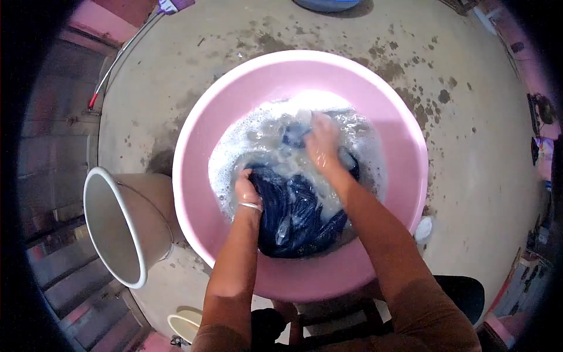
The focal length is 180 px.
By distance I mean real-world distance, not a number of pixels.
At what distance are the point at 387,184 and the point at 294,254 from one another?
0.311 metres

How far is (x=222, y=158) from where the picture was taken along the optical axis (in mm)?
454

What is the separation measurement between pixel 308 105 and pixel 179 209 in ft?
1.361

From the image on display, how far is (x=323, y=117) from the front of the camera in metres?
0.426

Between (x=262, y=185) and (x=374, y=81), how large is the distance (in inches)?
14.13

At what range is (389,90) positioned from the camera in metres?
0.304

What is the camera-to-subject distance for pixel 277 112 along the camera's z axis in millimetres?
464

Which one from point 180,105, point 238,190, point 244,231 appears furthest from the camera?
point 180,105

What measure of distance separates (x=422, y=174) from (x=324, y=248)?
1.041ft

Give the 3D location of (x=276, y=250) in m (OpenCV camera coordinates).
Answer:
(-0.039, 0.174, 0.426)

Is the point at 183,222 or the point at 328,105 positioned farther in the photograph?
the point at 328,105

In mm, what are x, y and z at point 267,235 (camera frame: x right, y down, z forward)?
(-59, 133, 420)

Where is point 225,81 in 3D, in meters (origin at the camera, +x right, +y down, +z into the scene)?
(-0.139, -0.207, 0.317)

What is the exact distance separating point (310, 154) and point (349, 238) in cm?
26.6

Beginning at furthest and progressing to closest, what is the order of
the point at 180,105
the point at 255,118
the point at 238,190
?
the point at 180,105, the point at 255,118, the point at 238,190

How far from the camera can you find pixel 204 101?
12.75 inches

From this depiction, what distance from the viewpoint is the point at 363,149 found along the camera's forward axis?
17.67 inches

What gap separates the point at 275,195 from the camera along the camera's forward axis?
456 millimetres

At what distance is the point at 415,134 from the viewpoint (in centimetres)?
30.3

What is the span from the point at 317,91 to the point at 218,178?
0.349m

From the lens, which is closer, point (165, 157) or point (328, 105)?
point (328, 105)

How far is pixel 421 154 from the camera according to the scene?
0.309 meters

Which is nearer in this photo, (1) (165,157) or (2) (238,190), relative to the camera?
(2) (238,190)
